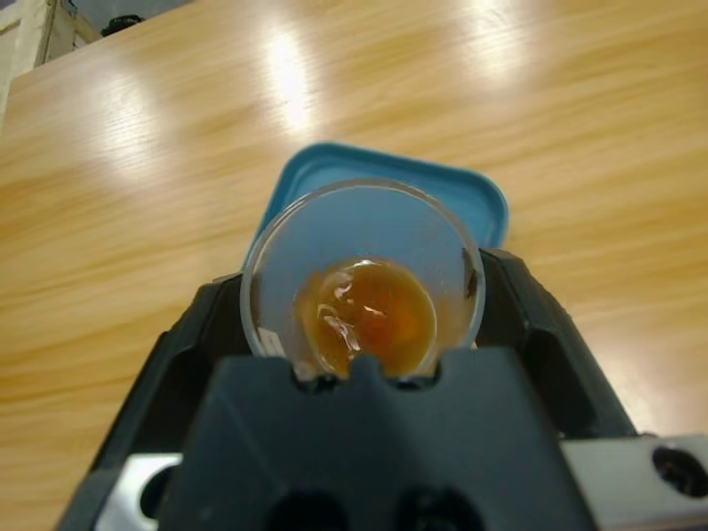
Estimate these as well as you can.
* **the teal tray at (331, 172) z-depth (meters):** 0.27
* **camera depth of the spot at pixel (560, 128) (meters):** 0.24
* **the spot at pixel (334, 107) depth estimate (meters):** 0.28
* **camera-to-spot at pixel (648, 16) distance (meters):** 0.24
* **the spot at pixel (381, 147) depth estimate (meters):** 0.27
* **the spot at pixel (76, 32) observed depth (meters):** 0.72
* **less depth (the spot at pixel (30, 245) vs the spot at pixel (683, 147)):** spot at pixel (683, 147)
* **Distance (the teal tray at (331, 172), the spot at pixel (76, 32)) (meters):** 0.92
